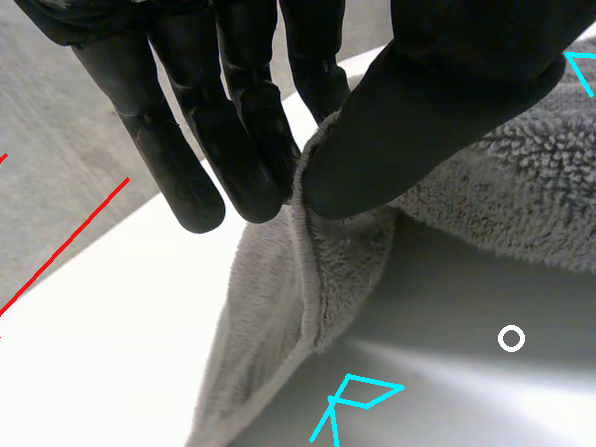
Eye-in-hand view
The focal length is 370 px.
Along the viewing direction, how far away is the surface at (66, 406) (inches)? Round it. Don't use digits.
Eleven inches
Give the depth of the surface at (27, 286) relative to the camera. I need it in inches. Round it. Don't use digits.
Twenty-two inches
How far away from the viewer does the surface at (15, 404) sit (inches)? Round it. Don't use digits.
Twelve inches
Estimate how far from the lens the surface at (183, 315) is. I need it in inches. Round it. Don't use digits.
Twelve inches
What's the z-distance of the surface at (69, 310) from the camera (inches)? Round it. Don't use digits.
Sixteen inches
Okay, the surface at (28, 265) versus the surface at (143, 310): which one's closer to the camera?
The surface at (143, 310)
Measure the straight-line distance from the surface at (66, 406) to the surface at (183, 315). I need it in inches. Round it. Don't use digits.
Four inches
